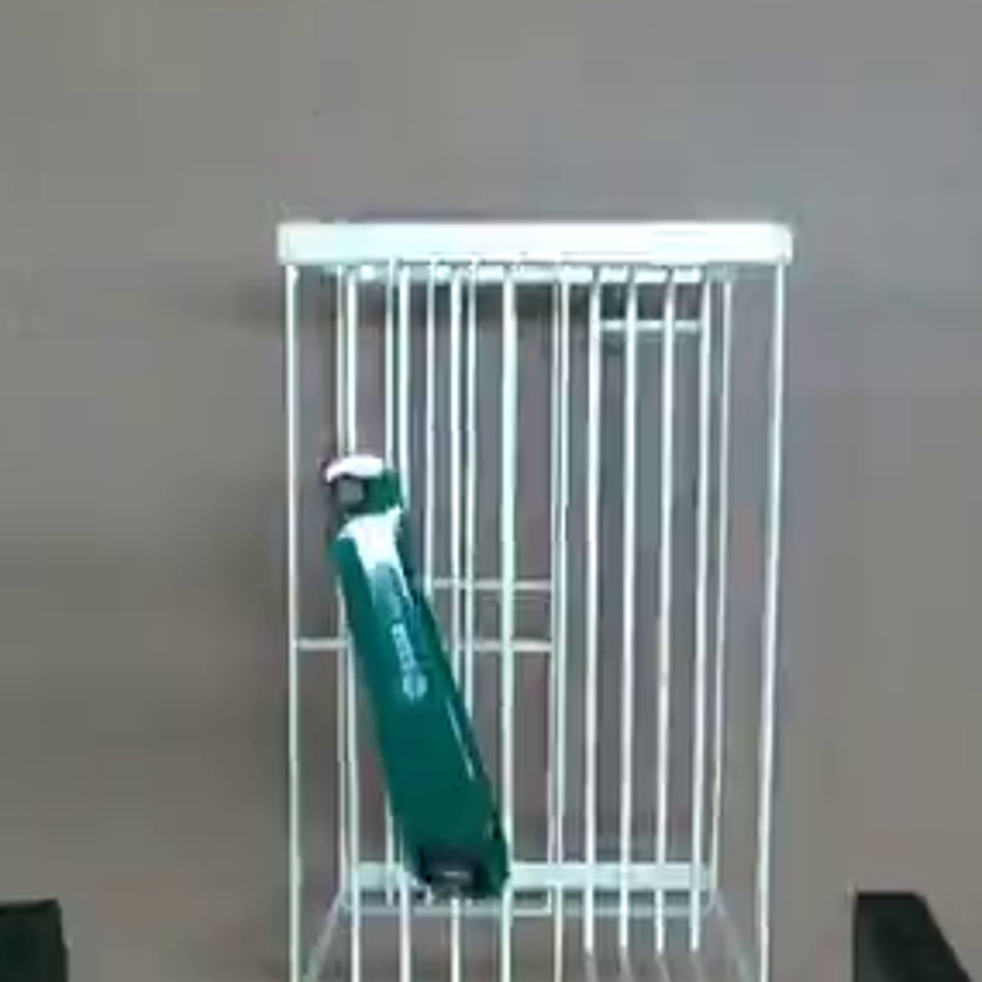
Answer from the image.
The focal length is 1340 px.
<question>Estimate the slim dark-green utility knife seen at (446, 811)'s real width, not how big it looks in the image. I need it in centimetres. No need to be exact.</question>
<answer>3 cm</answer>
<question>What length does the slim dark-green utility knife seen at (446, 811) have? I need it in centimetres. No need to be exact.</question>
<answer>16 cm</answer>
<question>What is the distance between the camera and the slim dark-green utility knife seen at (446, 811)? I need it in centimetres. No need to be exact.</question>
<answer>47 cm</answer>
